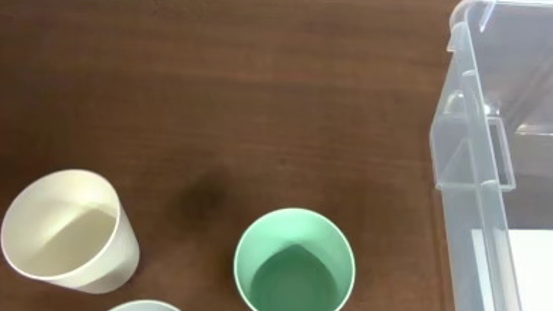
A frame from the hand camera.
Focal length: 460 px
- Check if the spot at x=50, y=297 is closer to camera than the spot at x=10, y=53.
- Yes.
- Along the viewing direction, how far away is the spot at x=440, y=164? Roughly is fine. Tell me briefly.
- Somewhere near 39 centimeters.
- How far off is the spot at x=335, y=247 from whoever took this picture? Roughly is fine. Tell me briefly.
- Around 31 centimeters.
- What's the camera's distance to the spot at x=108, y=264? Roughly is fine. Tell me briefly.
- Its depth is about 32 centimeters.
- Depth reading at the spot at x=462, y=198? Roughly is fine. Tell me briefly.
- It's about 33 centimeters away.
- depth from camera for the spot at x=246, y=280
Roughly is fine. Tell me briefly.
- Approximately 32 centimeters.
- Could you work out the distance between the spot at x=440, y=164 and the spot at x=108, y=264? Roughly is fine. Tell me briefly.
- Just about 28 centimeters.
